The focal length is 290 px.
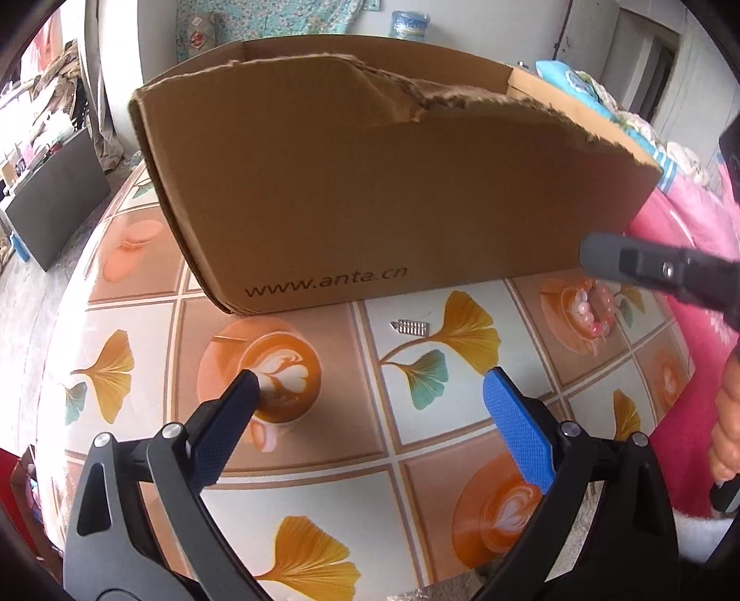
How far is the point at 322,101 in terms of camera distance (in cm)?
6.0

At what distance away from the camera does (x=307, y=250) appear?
107 millimetres

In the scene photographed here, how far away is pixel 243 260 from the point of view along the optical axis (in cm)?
10.2

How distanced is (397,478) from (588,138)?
0.543 ft

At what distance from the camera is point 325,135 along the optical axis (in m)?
0.069

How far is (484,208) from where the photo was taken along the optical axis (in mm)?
109

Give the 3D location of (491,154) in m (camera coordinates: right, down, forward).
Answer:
(0.042, -0.050, 0.085)

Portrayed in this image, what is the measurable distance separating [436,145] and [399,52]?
22.8 centimetres

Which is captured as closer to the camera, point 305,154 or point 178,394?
point 305,154

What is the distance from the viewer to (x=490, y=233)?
0.126 metres

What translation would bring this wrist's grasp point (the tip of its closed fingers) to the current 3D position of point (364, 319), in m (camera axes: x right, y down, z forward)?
(-0.003, -0.022, 0.013)

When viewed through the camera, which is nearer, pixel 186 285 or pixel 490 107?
pixel 490 107

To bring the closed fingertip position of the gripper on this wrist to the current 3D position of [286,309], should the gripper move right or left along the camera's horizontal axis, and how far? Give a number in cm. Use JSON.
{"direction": "left", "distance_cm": 4.2}

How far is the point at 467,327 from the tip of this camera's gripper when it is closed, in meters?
0.057

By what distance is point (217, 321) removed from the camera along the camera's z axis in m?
0.131

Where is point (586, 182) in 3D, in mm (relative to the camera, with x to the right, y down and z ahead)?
(109, -57, 106)

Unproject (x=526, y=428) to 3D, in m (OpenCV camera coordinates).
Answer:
(0.049, 0.043, 0.073)

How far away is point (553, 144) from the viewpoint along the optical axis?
0.273ft

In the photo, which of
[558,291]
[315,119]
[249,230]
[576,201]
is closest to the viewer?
[315,119]

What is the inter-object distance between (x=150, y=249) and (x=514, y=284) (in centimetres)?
24.8

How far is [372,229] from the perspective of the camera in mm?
106

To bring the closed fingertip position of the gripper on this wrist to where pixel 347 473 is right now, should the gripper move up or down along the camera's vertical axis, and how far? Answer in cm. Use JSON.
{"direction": "down", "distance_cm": 3.8}

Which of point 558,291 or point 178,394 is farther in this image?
point 558,291

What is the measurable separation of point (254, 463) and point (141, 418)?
6.3 cm

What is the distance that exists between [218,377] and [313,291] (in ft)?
0.203

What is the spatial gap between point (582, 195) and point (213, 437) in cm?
19.5

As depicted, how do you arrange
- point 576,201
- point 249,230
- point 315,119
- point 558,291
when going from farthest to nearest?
point 558,291, point 576,201, point 249,230, point 315,119
